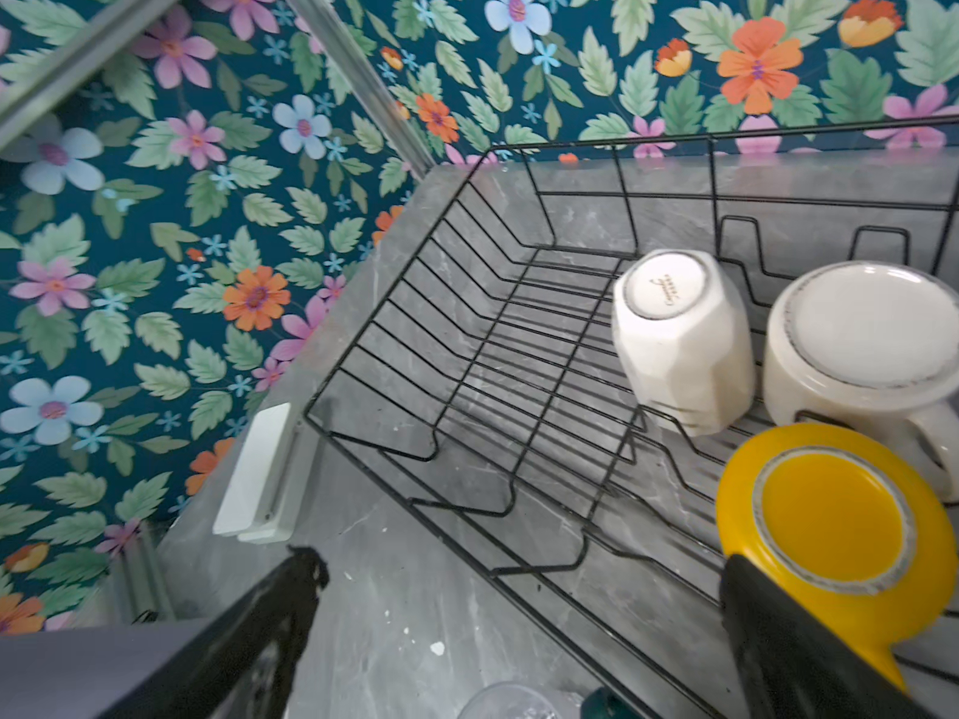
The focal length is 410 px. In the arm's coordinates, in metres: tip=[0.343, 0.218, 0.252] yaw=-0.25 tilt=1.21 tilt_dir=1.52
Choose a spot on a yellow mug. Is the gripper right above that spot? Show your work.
Yellow mug: at (827, 510)
Spot straight below the gripper: (681, 653)
Error right in the image ≈ 0.084 m
Error up in the image ≈ 0.033 m
Image right, in the arm's axes = (cos(yaw), sin(yaw)) = (cos(-0.25), sin(-0.25)) = (0.969, -0.247)
Image up, in the arm's axes = (-sin(yaw), cos(yaw)) = (0.247, 0.969)
Move = error right * image right + error up * image up = 0.084 * (0.969, -0.247) + 0.033 * (0.247, 0.969) = (0.090, 0.011) m
New position = tip + move = (0.343, 0.218) + (0.090, 0.011) = (0.433, 0.229) m
Distance to move = sqrt(0.090^2 + 0.011^2) = 0.091 m
Lined up (within 0.02 m)? 0.091 >= 0.02, so no
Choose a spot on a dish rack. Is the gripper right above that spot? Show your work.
Dish rack: at (511, 441)
Spot straight below the gripper: (681, 653)
Error right in the image ≈ -0.111 m
Error up in the image ≈ 0.157 m
Image right, in the arm's axes = (cos(yaw), sin(yaw)) = (cos(-0.25), sin(-0.25)) = (0.969, -0.247)
Image up, in the arm's axes = (-sin(yaw), cos(yaw)) = (0.247, 0.969)
Move = error right * image right + error up * image up = -0.111 * (0.969, -0.247) + 0.157 * (0.247, 0.969) = (-0.069, 0.180) m
New position = tip + move = (0.343, 0.218) + (-0.069, 0.180) = (0.274, 0.398) m
Distance to move = sqrt((-0.069)^2 + 0.180^2) = 0.193 m
Lined up (within 0.02 m)? 0.193 >= 0.02, so no
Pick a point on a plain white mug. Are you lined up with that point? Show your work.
Plain white mug: at (677, 319)
Spot straight below the gripper: (681, 653)
Error right in the image ≈ 0.054 m
Error up in the image ≈ 0.124 m
Image right, in the arm's axes = (cos(yaw), sin(yaw)) = (cos(-0.25), sin(-0.25)) = (0.969, -0.247)
Image up, in the arm's axes = (-sin(yaw), cos(yaw)) = (0.247, 0.969)
Move = error right * image right + error up * image up = 0.054 * (0.969, -0.247) + 0.124 * (0.247, 0.969) = (0.083, 0.107) m
New position = tip + move = (0.343, 0.218) + (0.083, 0.107) = (0.426, 0.325) m
Distance to move = sqrt(0.083^2 + 0.107^2) = 0.135 m
Lined up (within 0.02 m)? 0.135 >= 0.02, so no
